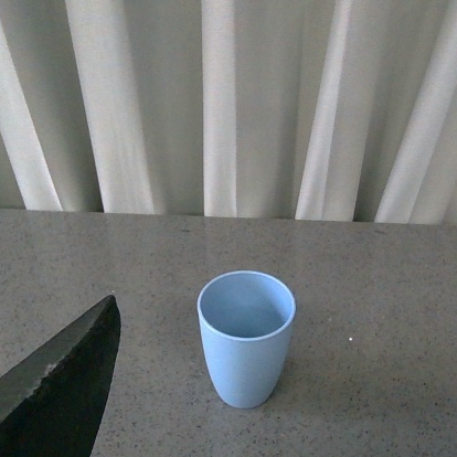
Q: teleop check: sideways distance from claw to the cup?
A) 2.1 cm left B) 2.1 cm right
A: A
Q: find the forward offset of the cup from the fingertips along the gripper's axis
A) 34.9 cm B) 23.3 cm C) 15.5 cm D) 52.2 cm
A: B
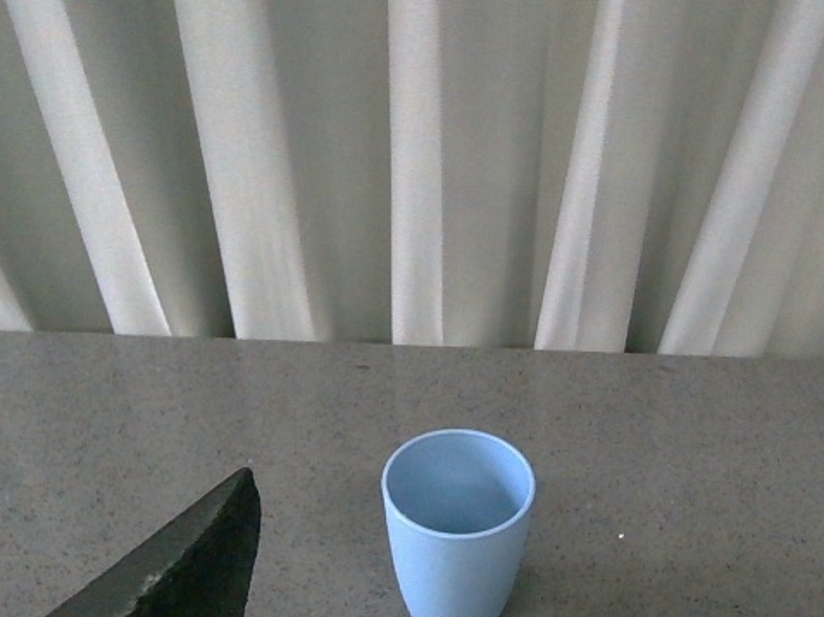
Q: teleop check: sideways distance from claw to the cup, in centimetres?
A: 1.8 cm left
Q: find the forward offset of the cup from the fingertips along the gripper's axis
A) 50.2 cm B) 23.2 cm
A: B
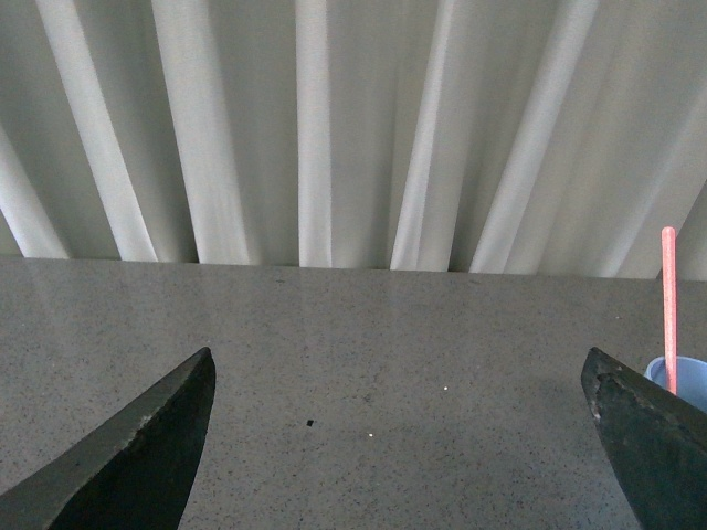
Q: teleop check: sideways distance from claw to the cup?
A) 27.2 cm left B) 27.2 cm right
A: B
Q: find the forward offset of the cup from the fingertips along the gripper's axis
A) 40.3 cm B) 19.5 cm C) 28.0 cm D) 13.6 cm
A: B
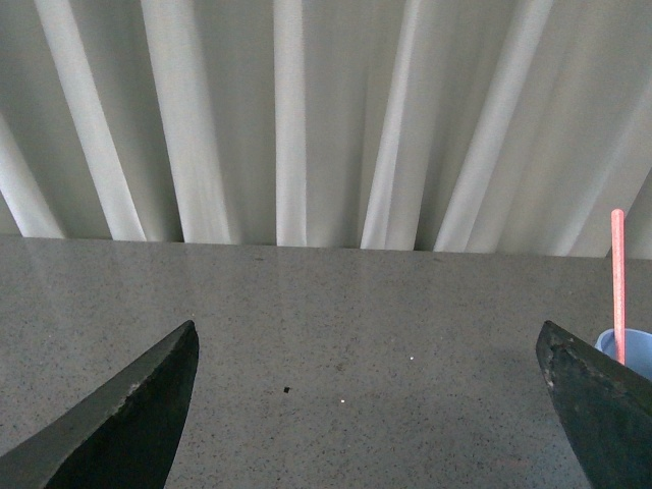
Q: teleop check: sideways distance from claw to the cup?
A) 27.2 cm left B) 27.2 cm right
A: B
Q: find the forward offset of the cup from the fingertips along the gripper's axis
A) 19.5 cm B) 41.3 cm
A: A
